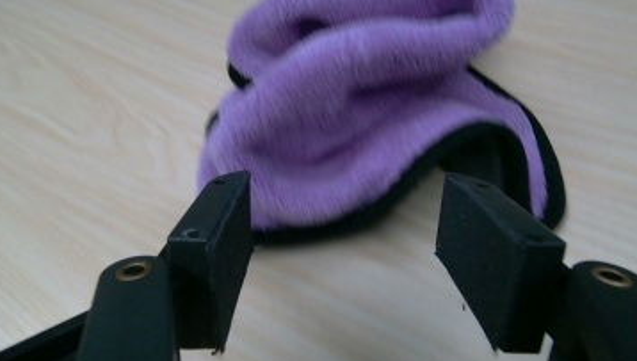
distance camera the cloth @ x=358, y=136 0.167 m
Is the separation between the surface at x=497, y=2 and the camera under 0.1 m? nope
Which is nearer to us in this shot, the surface at x=32, y=22 or the surface at x=233, y=127? the surface at x=233, y=127
Give me the range from the camera to the surface at x=312, y=356. 0.141 m
What's the camera's distance to the surface at x=66, y=303? 0.157 m
i need the depth for the surface at x=262, y=148 0.162 m
